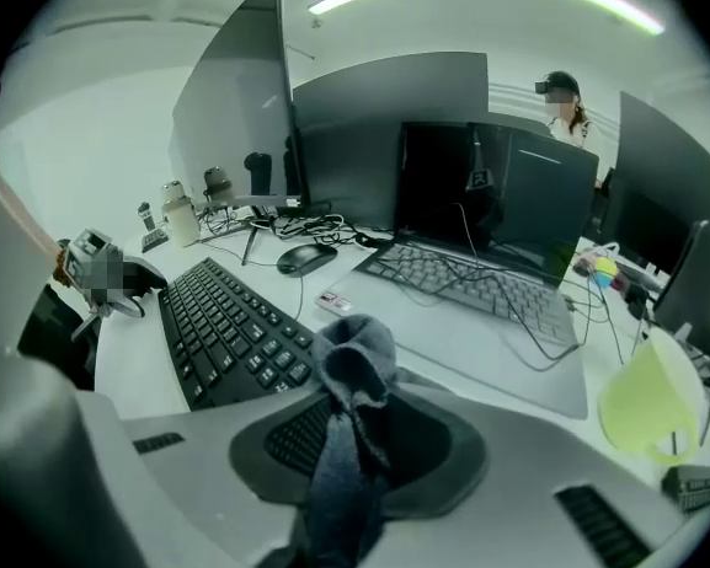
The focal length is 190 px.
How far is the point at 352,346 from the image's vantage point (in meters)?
0.10

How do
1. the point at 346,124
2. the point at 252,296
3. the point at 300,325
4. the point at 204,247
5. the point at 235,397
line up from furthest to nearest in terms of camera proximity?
the point at 204,247 > the point at 346,124 > the point at 252,296 > the point at 300,325 > the point at 235,397

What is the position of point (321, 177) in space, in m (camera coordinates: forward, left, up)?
(0.417, 0.082, 0.261)

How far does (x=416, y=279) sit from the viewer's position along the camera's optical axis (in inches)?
9.77

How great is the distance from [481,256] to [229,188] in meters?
0.54

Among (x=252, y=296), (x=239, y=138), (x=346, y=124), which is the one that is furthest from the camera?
(x=346, y=124)

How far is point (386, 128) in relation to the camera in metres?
0.28

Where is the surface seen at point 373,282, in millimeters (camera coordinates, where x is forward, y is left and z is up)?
(251, -25, 3)

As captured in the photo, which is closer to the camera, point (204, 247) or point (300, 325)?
point (300, 325)

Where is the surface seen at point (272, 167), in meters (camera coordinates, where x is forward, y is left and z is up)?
(0.247, 0.127, 0.179)

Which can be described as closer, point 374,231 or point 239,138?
point 239,138

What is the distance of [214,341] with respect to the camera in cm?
16.1

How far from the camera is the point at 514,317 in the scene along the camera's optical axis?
0.18m

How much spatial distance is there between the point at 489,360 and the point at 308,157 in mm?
518

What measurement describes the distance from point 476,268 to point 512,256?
0.302ft

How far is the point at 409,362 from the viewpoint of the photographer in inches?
6.15

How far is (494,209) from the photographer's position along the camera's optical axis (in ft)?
0.84

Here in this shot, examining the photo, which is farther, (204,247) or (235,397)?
(204,247)

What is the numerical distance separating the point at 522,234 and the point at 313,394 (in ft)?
1.21

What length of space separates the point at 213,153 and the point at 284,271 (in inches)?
14.15

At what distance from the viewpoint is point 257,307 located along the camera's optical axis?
7.63 inches

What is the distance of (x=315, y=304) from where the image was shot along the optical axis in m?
0.23

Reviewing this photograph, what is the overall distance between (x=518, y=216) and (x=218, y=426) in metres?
0.40
